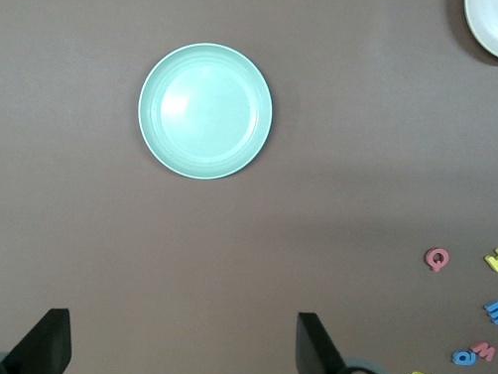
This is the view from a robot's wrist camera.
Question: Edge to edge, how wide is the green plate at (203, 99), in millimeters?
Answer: 197 mm

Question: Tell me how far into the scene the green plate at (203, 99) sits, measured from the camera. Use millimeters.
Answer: 589 mm

